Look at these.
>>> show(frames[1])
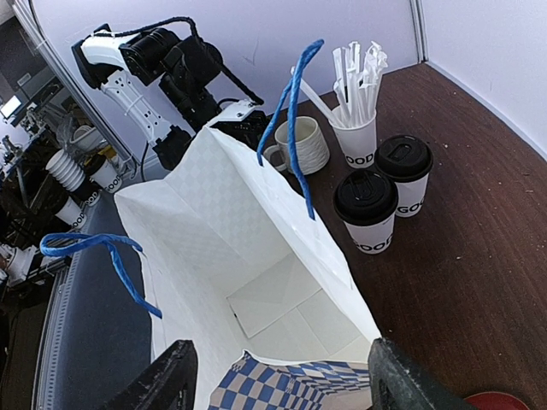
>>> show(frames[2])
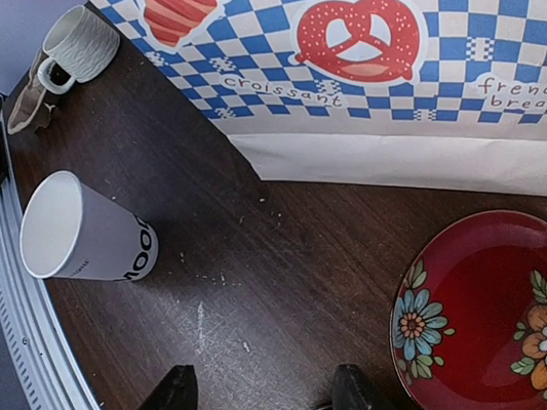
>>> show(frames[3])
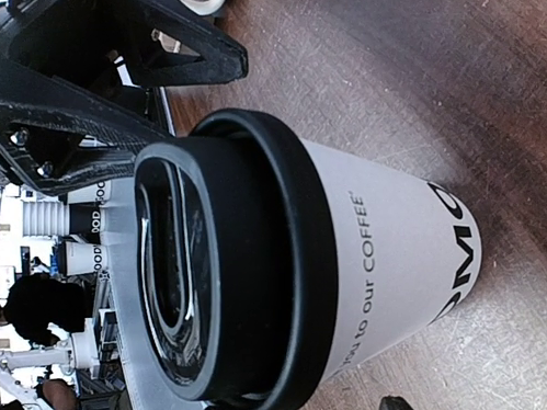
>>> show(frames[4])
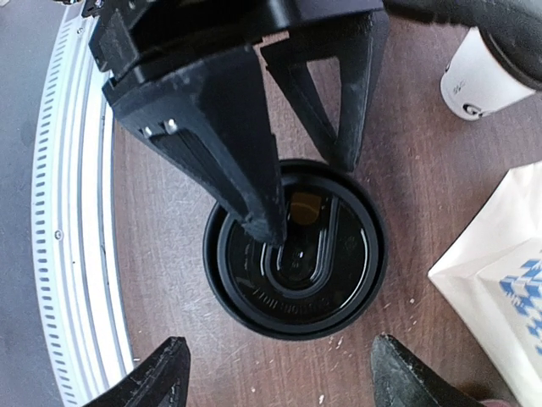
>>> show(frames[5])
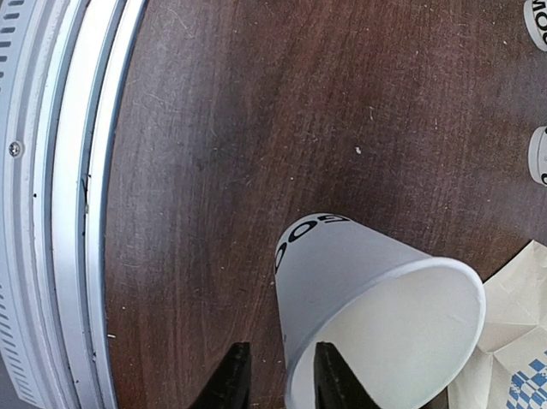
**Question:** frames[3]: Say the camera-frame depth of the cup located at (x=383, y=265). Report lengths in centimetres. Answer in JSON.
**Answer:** {"estimate_cm": 8.8}

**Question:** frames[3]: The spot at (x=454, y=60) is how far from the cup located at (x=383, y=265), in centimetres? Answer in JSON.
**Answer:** {"estimate_cm": 12.1}

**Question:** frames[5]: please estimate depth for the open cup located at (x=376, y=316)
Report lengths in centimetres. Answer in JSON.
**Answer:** {"estimate_cm": 15.4}

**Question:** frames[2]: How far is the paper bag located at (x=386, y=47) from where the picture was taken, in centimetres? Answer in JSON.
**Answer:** {"estimate_cm": 12.7}

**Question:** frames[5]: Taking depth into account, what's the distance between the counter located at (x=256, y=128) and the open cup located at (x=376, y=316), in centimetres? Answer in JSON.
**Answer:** {"estimate_cm": 13.3}

